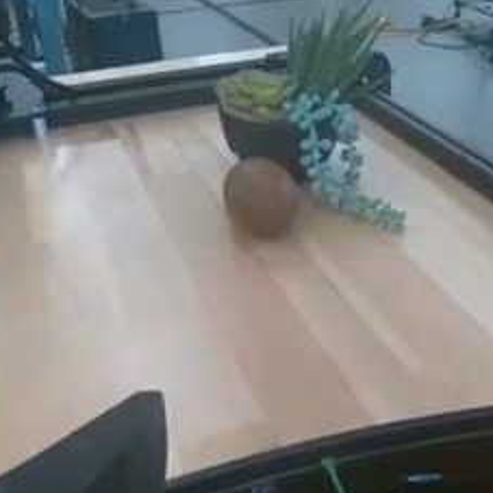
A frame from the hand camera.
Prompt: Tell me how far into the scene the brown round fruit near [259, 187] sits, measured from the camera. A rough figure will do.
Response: 0.49 m

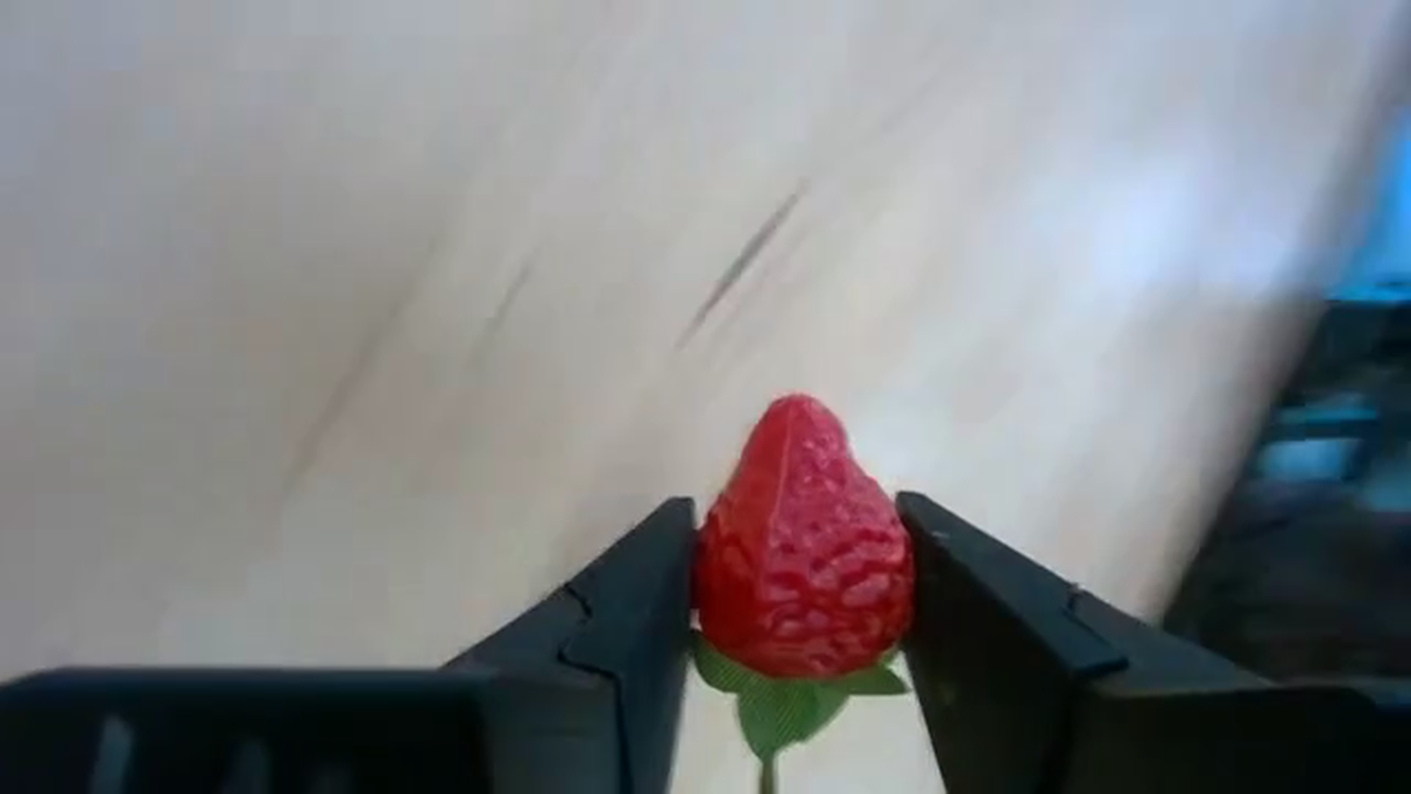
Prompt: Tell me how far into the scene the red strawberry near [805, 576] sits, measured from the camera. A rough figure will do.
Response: 0.08 m

